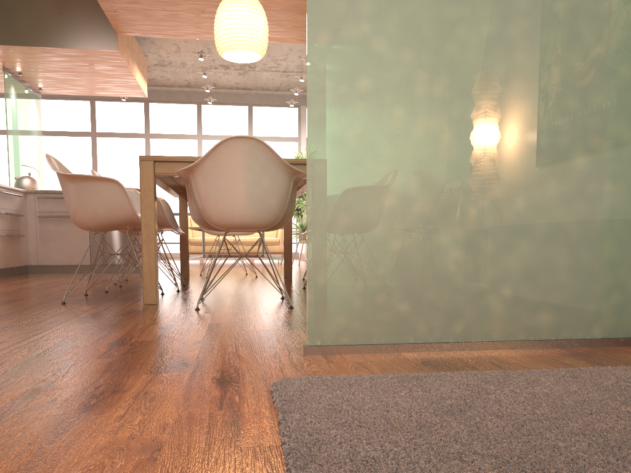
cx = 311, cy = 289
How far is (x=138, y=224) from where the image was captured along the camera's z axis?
3158 millimetres

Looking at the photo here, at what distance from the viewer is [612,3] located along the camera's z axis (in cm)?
171

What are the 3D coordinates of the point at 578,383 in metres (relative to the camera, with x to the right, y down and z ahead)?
(0.61, 0.22, 1.25)

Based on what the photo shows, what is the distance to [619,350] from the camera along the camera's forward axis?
1.75m

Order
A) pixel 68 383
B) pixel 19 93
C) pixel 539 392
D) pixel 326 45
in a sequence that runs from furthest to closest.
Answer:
pixel 19 93 → pixel 326 45 → pixel 68 383 → pixel 539 392

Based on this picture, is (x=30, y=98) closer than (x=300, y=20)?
No

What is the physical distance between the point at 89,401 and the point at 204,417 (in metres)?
0.30

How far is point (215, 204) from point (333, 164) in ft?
4.14

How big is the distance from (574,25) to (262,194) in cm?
155

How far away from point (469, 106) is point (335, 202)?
51 cm

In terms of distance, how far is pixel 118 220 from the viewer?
310cm

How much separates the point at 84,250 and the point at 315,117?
5.00 metres

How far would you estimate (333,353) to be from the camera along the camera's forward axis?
168 cm

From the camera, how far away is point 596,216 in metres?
1.76

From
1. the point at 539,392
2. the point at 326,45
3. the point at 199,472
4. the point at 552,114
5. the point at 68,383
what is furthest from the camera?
the point at 552,114

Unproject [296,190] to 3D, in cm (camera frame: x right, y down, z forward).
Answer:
(-9, -57, 316)

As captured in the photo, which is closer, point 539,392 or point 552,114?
point 539,392

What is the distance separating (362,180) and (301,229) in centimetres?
885

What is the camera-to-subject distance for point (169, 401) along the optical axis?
119 cm

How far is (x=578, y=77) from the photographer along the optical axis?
1.72 meters

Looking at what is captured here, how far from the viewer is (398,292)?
5.57 feet

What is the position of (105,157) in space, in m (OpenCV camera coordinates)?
(-4.07, -2.59, 10.73)

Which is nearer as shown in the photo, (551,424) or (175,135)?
(551,424)
